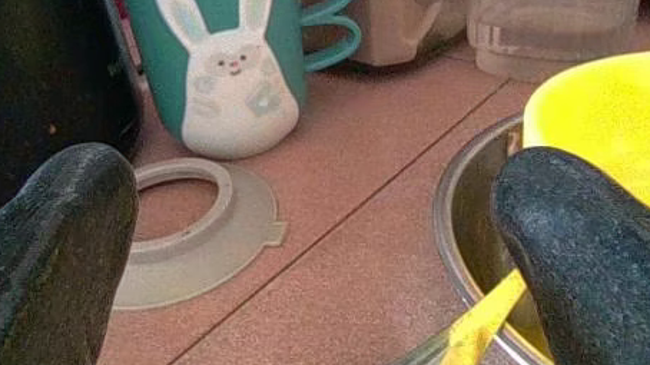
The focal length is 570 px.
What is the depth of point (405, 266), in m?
0.208
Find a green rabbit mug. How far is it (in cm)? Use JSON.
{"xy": [219, 17], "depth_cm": 24.2}
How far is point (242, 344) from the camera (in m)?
0.189
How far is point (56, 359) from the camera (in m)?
0.069
